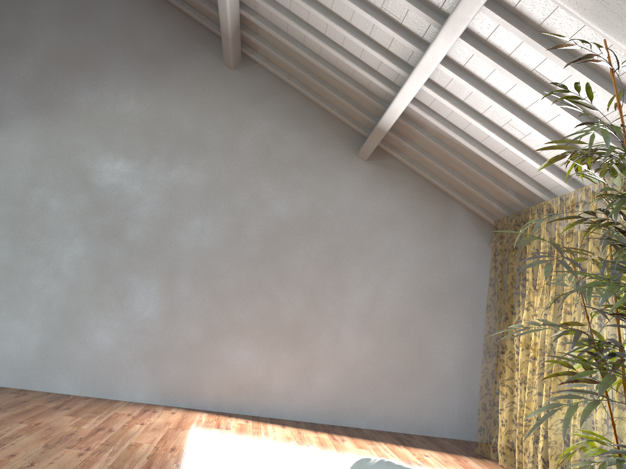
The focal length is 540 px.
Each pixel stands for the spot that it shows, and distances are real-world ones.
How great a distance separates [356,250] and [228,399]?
7.55ft

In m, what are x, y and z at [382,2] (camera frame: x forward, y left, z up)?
(4.31, -0.55, 1.85)

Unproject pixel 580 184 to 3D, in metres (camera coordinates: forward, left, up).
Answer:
(4.88, -2.41, 0.45)

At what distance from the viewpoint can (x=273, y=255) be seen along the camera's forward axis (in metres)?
6.48

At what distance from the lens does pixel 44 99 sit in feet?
21.1

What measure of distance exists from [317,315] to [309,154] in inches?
77.9

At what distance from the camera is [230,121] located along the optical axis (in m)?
6.66

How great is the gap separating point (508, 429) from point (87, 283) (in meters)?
20.9

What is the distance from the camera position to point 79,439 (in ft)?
13.9

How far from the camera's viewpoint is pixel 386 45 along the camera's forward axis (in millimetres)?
4792

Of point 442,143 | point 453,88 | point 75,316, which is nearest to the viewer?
point 453,88

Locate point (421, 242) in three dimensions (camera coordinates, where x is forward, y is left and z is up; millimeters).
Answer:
(6710, -1343, -102)

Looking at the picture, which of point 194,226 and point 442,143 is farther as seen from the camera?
point 194,226

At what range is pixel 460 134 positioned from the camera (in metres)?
5.29

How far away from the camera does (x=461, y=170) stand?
19.8 ft

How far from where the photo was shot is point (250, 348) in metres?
6.30

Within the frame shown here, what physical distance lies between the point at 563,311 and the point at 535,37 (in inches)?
717

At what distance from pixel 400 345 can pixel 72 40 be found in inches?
213

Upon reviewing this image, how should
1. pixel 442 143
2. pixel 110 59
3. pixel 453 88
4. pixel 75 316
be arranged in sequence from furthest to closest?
pixel 110 59
pixel 75 316
pixel 442 143
pixel 453 88

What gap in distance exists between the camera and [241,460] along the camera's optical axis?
14.0ft

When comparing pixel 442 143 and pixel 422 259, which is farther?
pixel 422 259

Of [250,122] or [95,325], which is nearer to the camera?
[95,325]

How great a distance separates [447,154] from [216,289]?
302 centimetres
